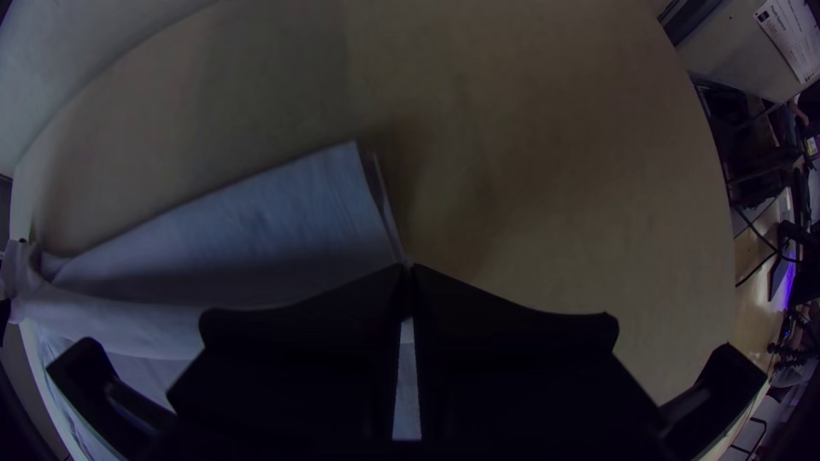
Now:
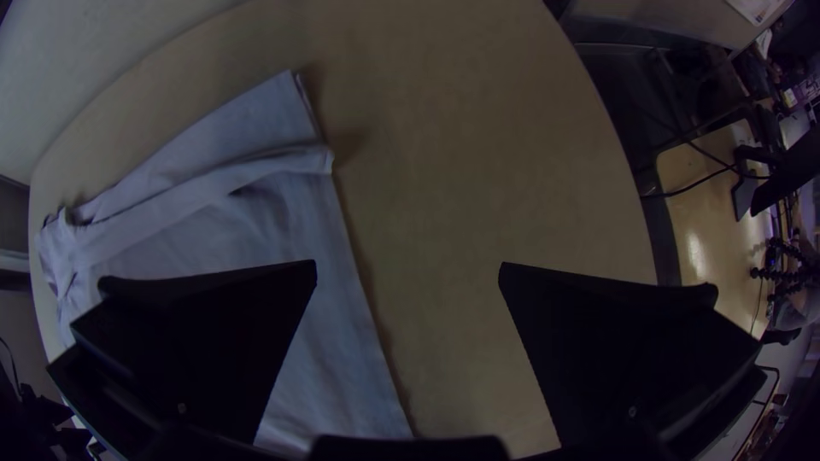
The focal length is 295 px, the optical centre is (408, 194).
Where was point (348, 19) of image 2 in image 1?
[456, 41]
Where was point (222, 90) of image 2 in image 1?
[214, 146]
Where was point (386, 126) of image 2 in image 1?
[530, 284]
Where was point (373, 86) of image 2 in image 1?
[513, 199]
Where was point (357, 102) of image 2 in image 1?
[484, 230]
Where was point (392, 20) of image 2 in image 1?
[532, 62]
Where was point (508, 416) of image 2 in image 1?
out of view
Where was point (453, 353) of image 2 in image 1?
out of view
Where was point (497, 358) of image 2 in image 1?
out of view
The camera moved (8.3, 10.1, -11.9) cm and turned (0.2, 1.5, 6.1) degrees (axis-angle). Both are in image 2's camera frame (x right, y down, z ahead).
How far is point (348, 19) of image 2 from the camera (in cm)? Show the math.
In image 1: (456, 41)
Lens distortion: too large to triangulate
Depth ~ 28.5 cm
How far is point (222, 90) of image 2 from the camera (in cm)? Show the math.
In image 1: (214, 146)
Lens distortion: too large to triangulate
Depth ~ 26.5 cm
